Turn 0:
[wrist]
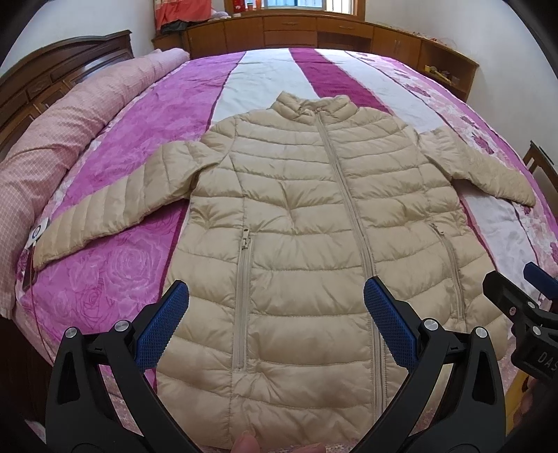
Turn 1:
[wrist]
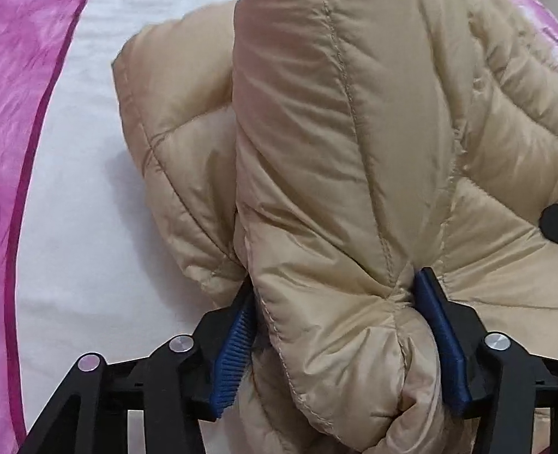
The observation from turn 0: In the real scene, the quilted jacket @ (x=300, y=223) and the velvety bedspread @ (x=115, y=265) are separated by 262 millimeters, point to point.
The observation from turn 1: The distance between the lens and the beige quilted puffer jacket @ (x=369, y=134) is 88 millimeters.
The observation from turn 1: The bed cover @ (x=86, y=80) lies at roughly 205 millimeters from the camera.
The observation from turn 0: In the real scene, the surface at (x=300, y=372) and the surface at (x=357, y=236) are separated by 154 millimeters, point to point.
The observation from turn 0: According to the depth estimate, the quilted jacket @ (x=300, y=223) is 248 millimeters from the camera.
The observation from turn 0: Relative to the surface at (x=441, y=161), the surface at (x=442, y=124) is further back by 142 millimeters.
